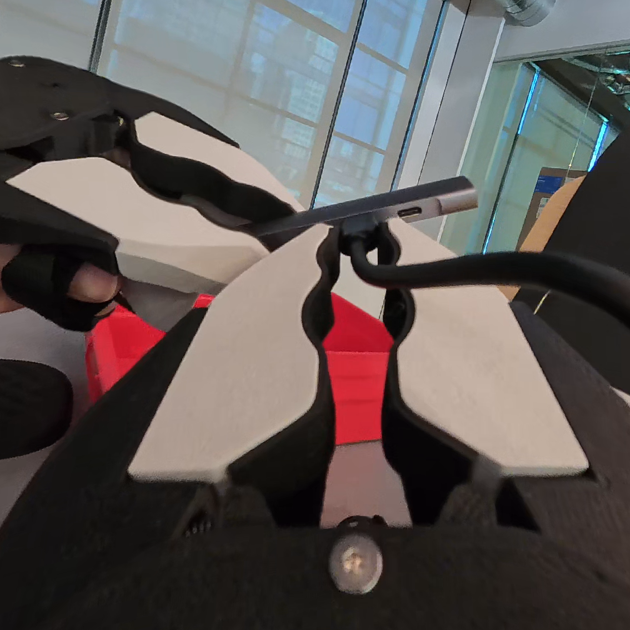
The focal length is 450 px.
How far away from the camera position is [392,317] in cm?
10.7

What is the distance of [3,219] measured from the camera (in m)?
0.134

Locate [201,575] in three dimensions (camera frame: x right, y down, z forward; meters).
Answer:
(-0.012, 0.028, 0.056)

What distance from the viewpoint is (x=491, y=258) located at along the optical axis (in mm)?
63

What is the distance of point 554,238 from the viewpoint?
0.466 meters

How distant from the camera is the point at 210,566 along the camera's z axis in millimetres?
56

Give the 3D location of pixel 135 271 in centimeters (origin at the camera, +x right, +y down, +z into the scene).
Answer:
(-5.4, -1.6, 14.5)

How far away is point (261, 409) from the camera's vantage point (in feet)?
0.253

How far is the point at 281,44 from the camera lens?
2822 mm

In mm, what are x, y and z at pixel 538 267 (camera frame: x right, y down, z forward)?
(29, -6, 53)

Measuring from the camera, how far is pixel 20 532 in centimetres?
6.6

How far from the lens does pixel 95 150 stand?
178 mm
